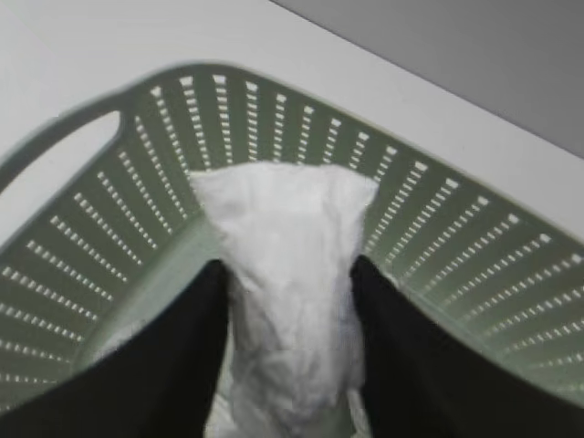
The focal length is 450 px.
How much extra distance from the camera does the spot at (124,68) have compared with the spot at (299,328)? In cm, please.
About 24.5 cm
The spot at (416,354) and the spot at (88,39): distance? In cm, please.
About 36.9 cm
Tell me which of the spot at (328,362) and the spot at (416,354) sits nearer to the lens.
The spot at (416,354)
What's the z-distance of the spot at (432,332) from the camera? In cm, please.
About 8.3 cm
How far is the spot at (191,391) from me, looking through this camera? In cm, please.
About 8.1 cm
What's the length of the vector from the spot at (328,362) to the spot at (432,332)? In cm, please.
About 3.0 cm
